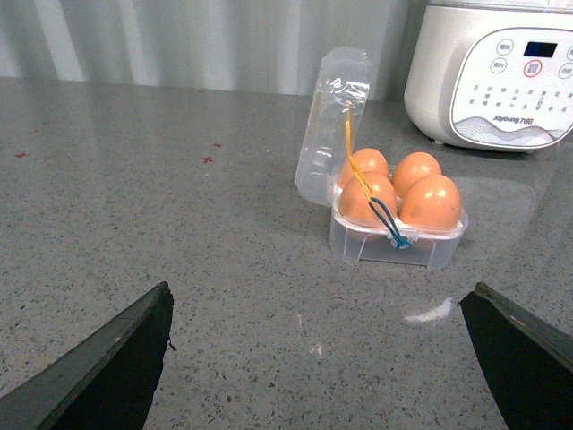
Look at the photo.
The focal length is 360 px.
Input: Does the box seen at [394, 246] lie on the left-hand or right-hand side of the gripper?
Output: Right
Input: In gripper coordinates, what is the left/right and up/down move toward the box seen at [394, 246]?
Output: 69 mm right / 75 mm down
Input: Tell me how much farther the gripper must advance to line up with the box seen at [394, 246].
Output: Roughly 135 mm
